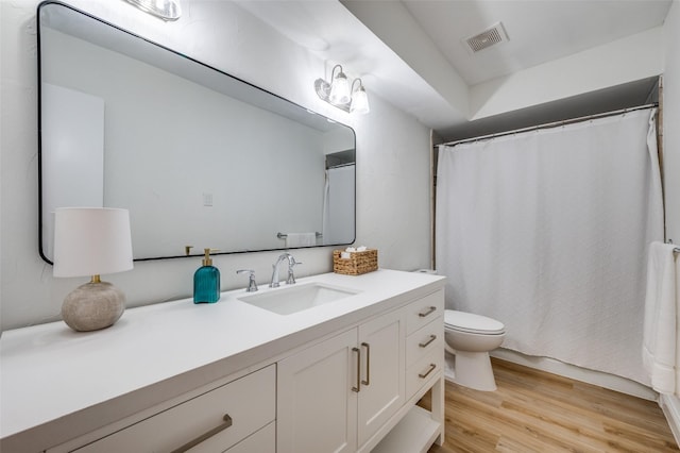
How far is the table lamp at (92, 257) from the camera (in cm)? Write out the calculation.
Opposite edges: (92, 207), (92, 331)
Real size ≈ 31.8 cm
Apparent size = 331 − 207 = 124 px
Focal length ≈ 270 px
Depth = focal length × real size / apparent size = 270 × 31.8 / 124 = 69.2 cm
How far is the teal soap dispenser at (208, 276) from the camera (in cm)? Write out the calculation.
Opposite edges: (206, 248), (206, 303)
Real size ≈ 19.8 cm
Apparent size = 303 − 248 = 55 px
Depth = focal length × real size / apparent size = 270 × 19.8 / 55 = 97.2 cm
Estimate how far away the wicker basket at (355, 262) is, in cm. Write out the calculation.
Opposite edges: (332, 262), (378, 262)
Real size ≈ 26.7 cm
Apparent size = 378 − 332 = 46 px
Depth = focal length × real size / apparent size = 270 × 26.7 / 46 = 156.7 cm
